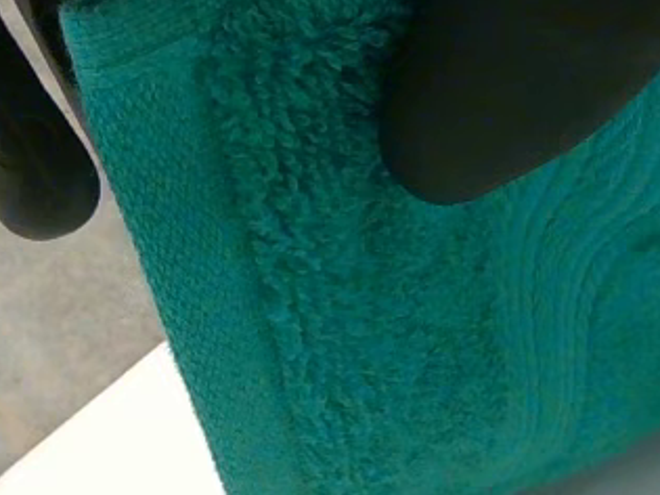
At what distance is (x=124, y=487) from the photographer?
56.0cm

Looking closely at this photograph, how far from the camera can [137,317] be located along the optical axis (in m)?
0.702

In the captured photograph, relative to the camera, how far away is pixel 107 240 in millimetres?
677

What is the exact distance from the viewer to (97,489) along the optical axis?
0.581 meters

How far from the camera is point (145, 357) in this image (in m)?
0.711
